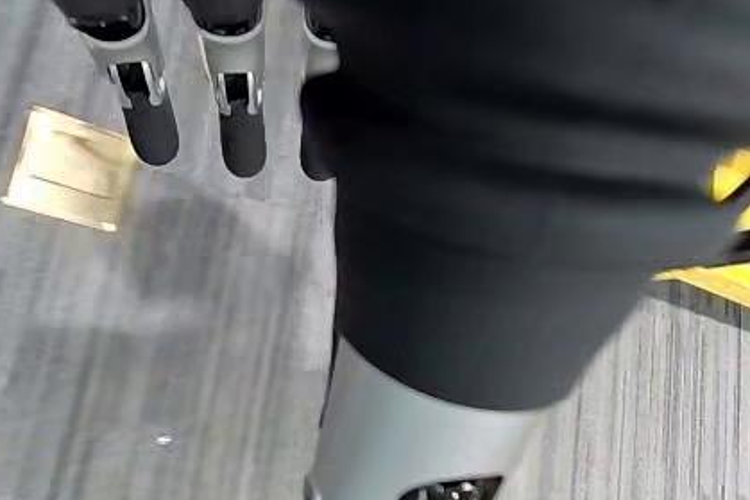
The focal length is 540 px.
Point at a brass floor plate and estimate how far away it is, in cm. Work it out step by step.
Pixel: (76, 167)
Edges: (59, 217), (88, 125)
Size in pixels = √((88 − 59)² + (217 − 125)²) = 96 px
True size ≈ 11.2 cm
Distance from the camera = focal length × true size ÷ size in pixels = 540 × 11.2 ÷ 96 = 63.0 cm
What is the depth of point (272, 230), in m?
0.66
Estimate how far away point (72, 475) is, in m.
0.58
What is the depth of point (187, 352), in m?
0.63
